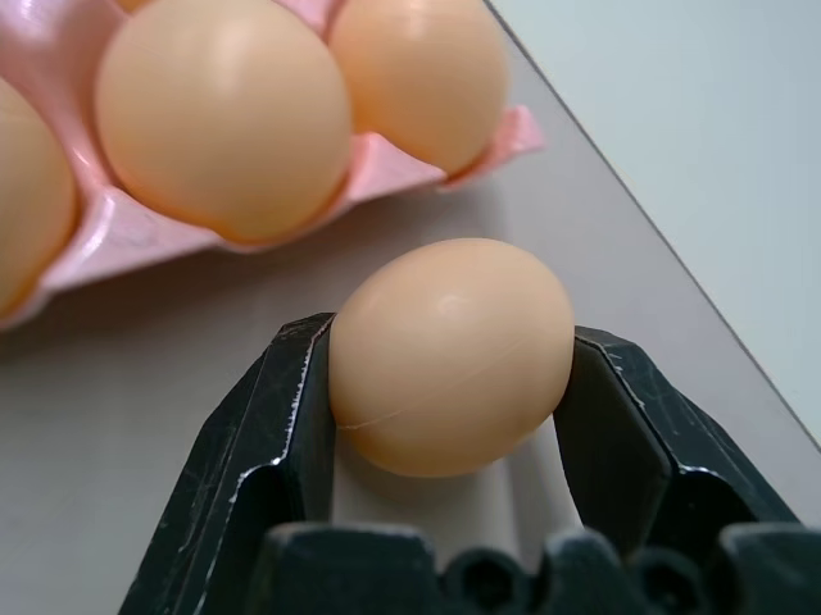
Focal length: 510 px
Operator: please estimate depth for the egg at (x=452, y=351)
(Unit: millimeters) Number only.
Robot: 76
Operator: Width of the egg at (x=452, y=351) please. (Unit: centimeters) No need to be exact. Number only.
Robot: 4
